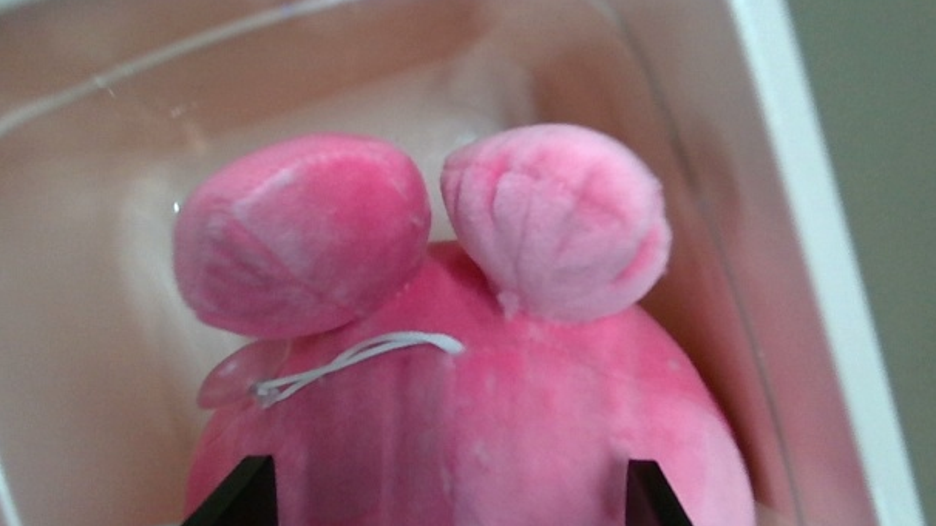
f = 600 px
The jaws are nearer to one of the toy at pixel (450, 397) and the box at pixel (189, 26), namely the toy.
